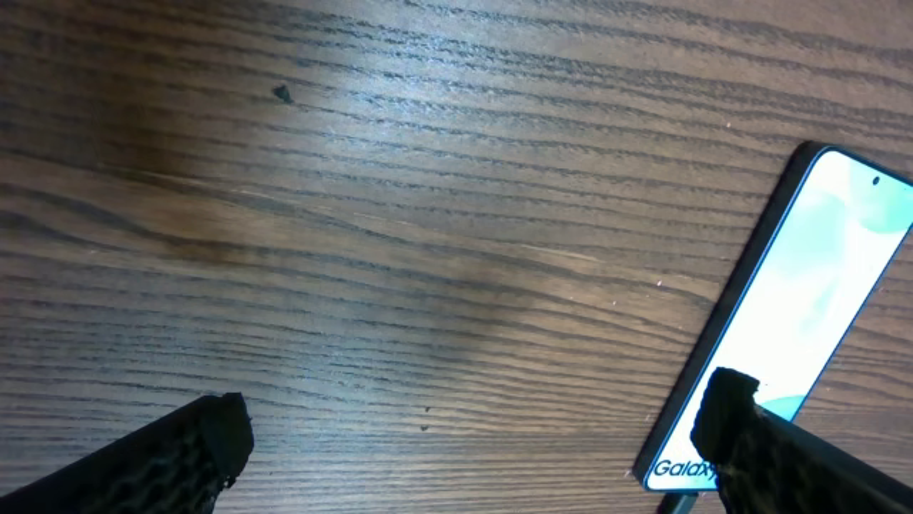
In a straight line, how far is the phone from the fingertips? 17.3 centimetres.
